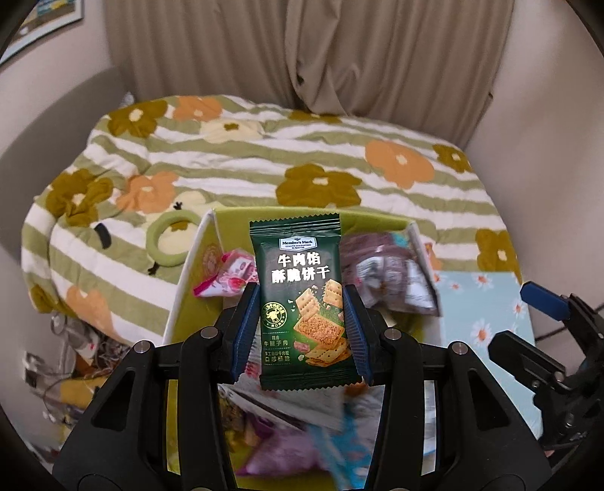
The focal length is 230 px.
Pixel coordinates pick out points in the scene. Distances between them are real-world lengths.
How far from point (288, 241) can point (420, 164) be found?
0.894 meters

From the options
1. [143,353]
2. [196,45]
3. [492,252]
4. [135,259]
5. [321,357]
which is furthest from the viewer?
[196,45]

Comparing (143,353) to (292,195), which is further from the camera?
(292,195)

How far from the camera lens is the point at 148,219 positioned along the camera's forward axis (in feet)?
2.013

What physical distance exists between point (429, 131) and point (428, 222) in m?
0.853

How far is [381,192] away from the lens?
73.4cm

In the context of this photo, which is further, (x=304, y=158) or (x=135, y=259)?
(x=304, y=158)

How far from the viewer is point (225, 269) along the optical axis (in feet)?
0.815

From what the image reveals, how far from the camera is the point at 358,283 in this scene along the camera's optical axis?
0.203 m

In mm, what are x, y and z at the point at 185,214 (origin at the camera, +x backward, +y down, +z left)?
(-629, -55, 343)

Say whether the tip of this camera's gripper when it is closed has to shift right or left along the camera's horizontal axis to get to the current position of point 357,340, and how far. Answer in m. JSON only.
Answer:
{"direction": "right", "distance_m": 0.024}

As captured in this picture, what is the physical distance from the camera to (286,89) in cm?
107.0

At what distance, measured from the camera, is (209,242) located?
0.843ft

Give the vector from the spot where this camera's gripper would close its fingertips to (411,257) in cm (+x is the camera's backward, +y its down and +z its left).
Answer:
(-7.6, -1.1, -10.7)

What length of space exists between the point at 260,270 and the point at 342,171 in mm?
711

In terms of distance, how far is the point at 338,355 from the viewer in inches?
4.11

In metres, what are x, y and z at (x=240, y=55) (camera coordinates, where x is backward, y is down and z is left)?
(-0.895, -0.895, 0.307)

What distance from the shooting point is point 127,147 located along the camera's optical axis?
2.247ft

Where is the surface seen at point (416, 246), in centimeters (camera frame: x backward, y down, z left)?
(-25.8, 1.6, -14.1)

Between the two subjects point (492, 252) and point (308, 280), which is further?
point (492, 252)

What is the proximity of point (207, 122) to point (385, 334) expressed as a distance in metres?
1.023

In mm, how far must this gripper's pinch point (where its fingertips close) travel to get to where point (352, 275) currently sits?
89

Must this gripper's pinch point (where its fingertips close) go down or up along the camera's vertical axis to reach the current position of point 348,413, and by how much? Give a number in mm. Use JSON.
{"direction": "down", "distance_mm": 105}

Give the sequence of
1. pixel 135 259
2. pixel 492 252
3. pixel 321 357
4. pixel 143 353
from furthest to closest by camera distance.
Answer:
pixel 492 252, pixel 135 259, pixel 321 357, pixel 143 353

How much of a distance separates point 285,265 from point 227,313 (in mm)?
40

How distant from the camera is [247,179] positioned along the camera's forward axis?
74.2 cm

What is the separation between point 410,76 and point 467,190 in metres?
0.677
